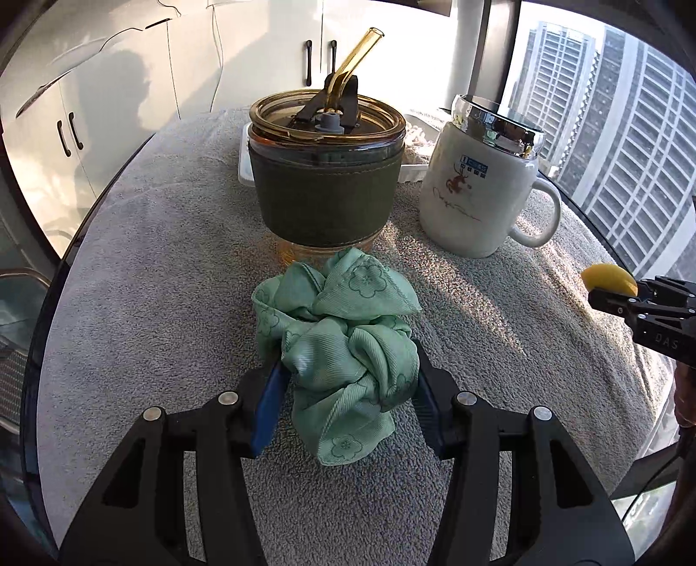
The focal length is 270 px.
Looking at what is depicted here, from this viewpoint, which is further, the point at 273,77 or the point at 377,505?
the point at 273,77

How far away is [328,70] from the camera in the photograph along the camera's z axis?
53.5 centimetres

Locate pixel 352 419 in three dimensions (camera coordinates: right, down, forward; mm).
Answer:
(3, 53, 91)

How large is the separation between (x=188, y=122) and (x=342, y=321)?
59.7 centimetres

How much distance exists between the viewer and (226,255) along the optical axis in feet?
0.648

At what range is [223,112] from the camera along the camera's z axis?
46.7 centimetres

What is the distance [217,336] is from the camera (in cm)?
15.5

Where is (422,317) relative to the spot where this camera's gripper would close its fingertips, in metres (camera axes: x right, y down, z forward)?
(0.051, -0.009, 0.040)

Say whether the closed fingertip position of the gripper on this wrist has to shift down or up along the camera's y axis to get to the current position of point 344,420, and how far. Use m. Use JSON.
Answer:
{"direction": "down", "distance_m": 0.018}

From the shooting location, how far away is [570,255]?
0.230 m

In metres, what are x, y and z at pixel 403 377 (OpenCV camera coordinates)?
(0.021, 0.036, 0.091)

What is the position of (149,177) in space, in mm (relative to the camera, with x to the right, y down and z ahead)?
(-274, -141, 284)

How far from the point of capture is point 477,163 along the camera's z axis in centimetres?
15.2

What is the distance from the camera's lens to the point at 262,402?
0.245 ft

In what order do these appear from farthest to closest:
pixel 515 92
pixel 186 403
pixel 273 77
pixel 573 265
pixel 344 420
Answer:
pixel 515 92 → pixel 273 77 → pixel 573 265 → pixel 186 403 → pixel 344 420

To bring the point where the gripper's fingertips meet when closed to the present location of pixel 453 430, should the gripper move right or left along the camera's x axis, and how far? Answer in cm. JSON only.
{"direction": "right", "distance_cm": 3.2}

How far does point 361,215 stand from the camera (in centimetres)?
14.0

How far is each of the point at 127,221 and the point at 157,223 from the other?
0.177 feet

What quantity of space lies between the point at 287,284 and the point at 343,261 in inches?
1.15

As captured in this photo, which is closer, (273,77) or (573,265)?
(573,265)

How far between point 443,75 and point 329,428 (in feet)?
2.898

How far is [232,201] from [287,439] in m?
0.219

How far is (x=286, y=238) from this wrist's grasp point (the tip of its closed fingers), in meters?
0.071

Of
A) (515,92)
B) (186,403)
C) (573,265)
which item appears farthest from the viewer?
(515,92)

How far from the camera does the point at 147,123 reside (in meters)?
0.485

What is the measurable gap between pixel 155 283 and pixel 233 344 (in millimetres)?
94
